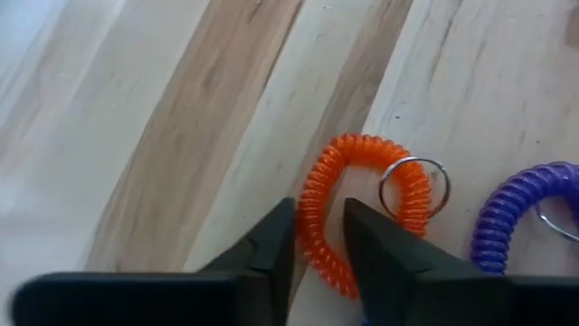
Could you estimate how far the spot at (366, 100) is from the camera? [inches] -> 3.3
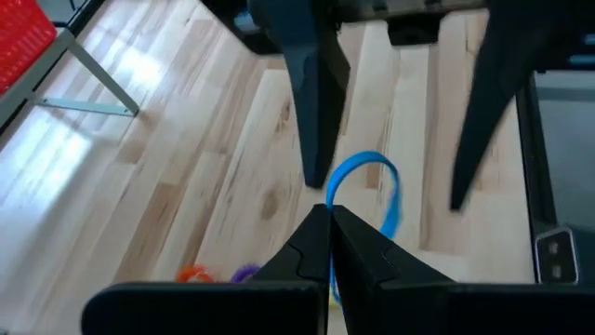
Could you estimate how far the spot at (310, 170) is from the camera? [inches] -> 4.5
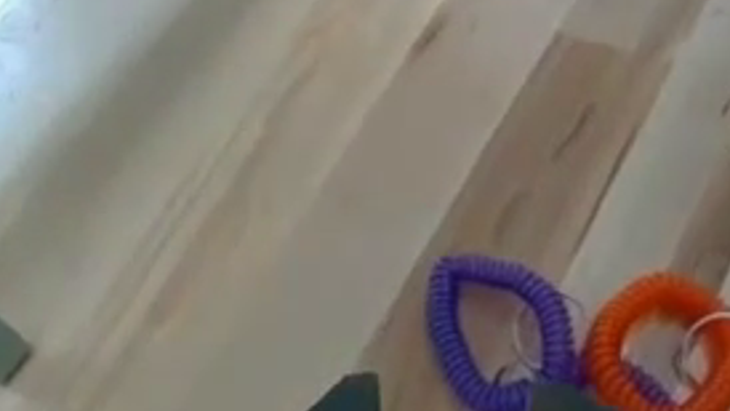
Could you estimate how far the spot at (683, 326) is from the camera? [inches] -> 10.2
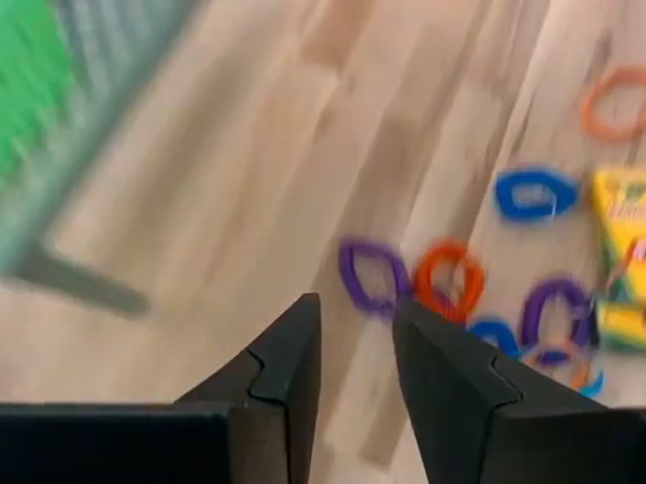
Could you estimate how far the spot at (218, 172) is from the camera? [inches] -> 12.4
